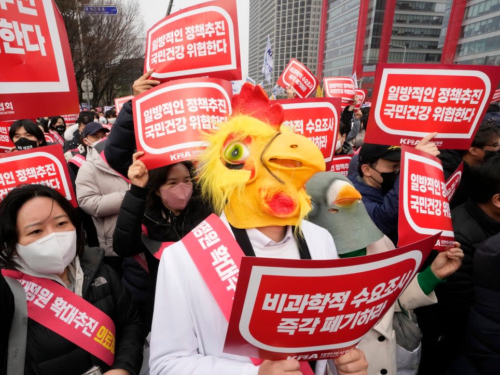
**Question:** How far away does pixel x=209, y=314 sit from the point where this was shot?
**Answer:** 87.7 cm

**Question:** Out of the white face mask at x=50, y=252 and the woman in black puffer jacket at x=156, y=220, which is closer in?
**Answer:** The white face mask

**Question:** camera to the red protest sign at x=315, y=302 longer than camera to the person wearing black cap at x=100, y=191? Yes or no?
**Answer:** No

**Question:** What is the distance between the camera and the chicken mask red comb at x=256, y=106?
**Answer:** 94.8 cm

**Question:** Distance of the yellow chicken mask at x=258, y=165 from the lens?
**Answer:** 86.7 cm

**Question:** Which is farther away in this picture, pixel x=480, y=208 or pixel x=238, y=343?
**Answer:** Pixel x=480, y=208

